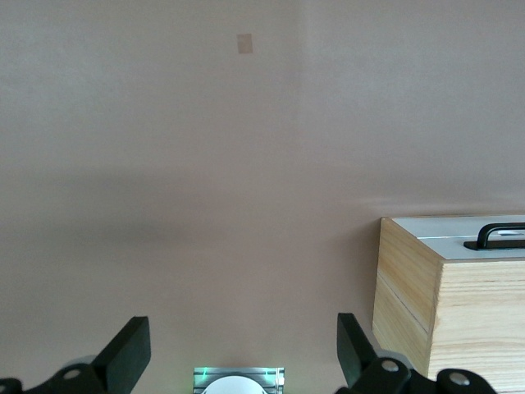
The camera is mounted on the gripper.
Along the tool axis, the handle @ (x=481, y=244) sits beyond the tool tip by 28 cm.
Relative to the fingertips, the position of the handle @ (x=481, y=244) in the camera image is higher.
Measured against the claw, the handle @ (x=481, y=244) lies right.
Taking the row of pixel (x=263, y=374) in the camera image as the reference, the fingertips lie above it.
